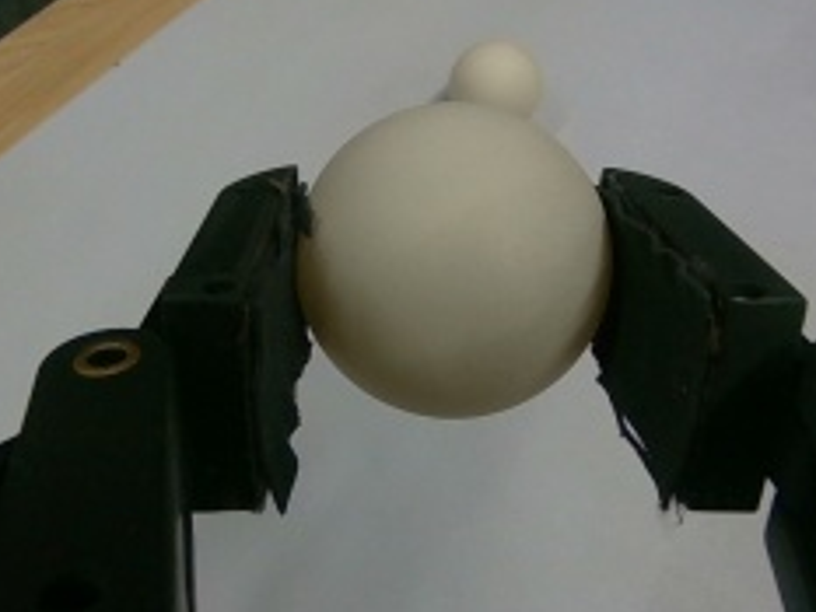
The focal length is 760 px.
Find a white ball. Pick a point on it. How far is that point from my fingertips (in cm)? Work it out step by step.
Where the fingertips would meet: at (443, 257), depth ≈ 11.4 cm
White ball: at (495, 75), depth ≈ 31.4 cm
Ahead = object depth - fingertip depth = 31.4 - 11.4 = 20.0 cm
Right of the fingertips ≈ 3.9 cm
Down from the fingertips ≈ -6.2 cm
Straight-line distance = √(ahead² + right² + down²) = √(20.0² + 3.9² + (-6.2)²) = 21.3 cm
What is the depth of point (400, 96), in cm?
35.9
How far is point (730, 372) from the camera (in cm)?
6.3
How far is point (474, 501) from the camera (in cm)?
25.1
